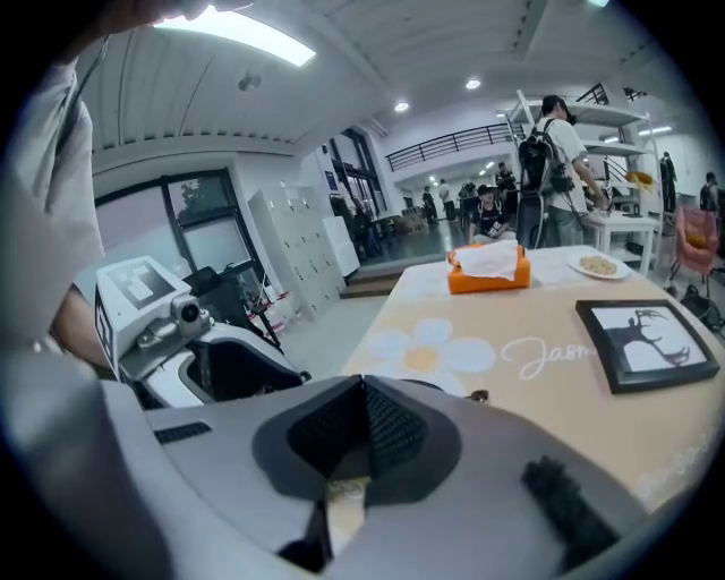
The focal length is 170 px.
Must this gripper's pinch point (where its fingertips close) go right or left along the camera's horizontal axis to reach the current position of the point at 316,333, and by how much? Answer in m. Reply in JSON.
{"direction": "left", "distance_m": 0.577}

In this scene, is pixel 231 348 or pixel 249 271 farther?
pixel 249 271

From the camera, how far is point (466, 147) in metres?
3.06

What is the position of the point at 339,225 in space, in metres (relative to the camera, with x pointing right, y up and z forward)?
(-0.469, 1.138, 2.809)

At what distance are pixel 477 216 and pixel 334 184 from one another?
9.643ft

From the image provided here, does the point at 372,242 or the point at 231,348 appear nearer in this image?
the point at 231,348

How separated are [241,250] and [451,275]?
2757mm

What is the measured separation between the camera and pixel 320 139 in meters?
2.27

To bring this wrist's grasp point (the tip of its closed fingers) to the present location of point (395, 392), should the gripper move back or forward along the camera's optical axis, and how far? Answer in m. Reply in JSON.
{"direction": "back", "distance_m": 0.025}

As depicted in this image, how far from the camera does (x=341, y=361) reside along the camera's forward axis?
4.563 ft

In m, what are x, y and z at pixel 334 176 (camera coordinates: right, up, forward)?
(-0.715, 2.611, 3.382)

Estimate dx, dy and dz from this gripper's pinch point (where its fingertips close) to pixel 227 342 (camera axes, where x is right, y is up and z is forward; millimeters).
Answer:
(-125, 5, 26)

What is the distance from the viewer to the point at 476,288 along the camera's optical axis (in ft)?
0.96

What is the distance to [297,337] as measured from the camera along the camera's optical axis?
197.0cm

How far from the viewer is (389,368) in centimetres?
20.9

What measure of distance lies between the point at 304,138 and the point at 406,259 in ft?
9.28

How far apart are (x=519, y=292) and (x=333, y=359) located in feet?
4.76

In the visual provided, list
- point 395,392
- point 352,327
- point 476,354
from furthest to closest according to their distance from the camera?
point 352,327, point 476,354, point 395,392

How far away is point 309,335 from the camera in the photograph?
6.279ft

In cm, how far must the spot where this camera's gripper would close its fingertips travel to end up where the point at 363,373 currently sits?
12.1

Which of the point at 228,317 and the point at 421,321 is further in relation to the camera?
the point at 228,317

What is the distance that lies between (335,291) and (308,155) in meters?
2.81

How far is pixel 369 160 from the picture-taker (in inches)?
155.00

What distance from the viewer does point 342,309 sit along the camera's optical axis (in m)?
2.31

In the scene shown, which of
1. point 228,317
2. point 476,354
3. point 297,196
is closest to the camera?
point 476,354

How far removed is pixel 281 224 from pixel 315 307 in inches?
46.06

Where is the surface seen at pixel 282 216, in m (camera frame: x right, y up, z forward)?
(-1.063, 0.954, 1.939)
